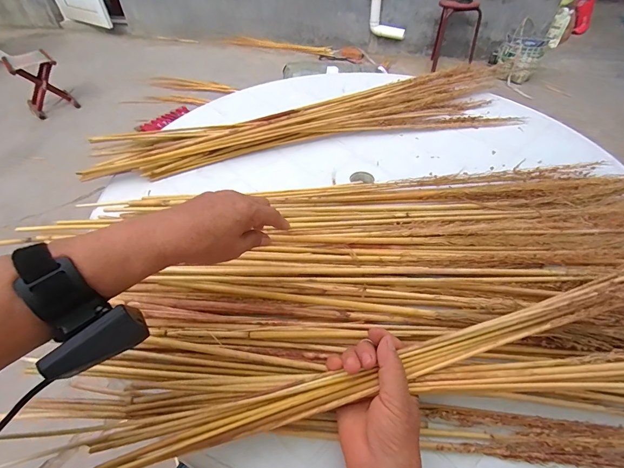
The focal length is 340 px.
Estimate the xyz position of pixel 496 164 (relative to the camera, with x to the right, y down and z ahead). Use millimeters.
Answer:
(331, -125, 604)

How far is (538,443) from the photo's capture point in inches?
12.23

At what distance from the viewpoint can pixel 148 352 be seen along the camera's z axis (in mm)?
376

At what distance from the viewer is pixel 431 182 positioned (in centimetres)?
54.7

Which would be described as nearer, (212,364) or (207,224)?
(207,224)

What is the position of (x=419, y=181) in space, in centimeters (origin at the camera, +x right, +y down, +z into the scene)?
(17.6, -8.5, 55.0)

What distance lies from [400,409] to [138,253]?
24.7 centimetres

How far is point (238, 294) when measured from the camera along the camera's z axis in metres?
0.427

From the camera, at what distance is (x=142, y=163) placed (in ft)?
1.981

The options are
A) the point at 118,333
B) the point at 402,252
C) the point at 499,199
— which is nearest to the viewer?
the point at 118,333

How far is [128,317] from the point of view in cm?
26.4

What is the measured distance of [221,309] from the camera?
16.11 inches

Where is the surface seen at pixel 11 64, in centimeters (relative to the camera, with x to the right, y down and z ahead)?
(-184.0, -104.1, 206.1)

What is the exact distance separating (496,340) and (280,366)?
0.216m

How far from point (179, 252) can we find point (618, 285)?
0.418 meters

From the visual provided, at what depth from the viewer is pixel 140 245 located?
0.856ft

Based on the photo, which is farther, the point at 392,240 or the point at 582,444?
the point at 392,240

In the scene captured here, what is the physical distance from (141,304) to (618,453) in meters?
0.508

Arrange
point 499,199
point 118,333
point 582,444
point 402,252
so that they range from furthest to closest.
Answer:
point 499,199
point 402,252
point 582,444
point 118,333

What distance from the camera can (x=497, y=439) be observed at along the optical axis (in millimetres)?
314

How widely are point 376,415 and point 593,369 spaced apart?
0.198m

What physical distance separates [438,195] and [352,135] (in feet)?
0.730

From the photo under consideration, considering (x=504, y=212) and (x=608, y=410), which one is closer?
(x=608, y=410)
